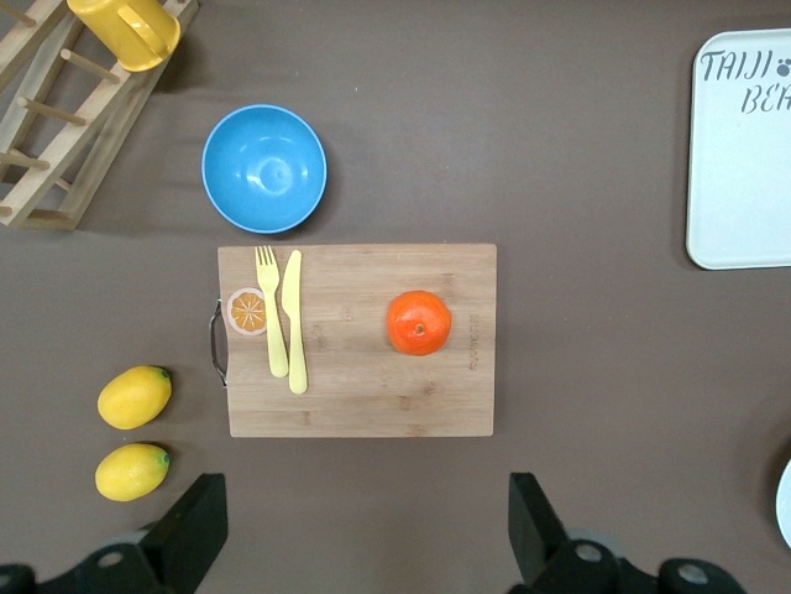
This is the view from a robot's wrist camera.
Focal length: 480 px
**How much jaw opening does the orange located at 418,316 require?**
7.0 cm

